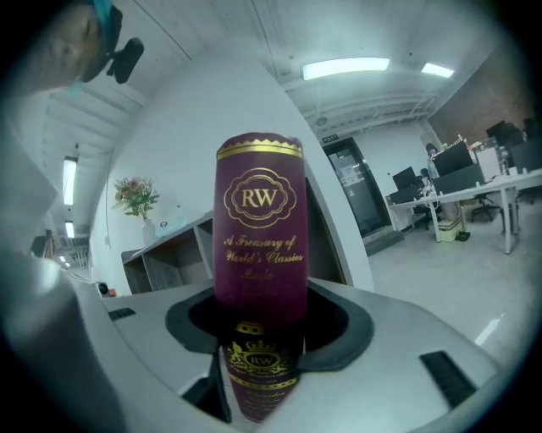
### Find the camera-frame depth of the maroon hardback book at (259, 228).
62 mm

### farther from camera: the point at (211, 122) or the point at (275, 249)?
The point at (211, 122)

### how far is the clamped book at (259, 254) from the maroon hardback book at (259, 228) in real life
13 mm

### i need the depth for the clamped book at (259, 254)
62 mm

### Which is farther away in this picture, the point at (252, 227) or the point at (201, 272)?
The point at (201, 272)

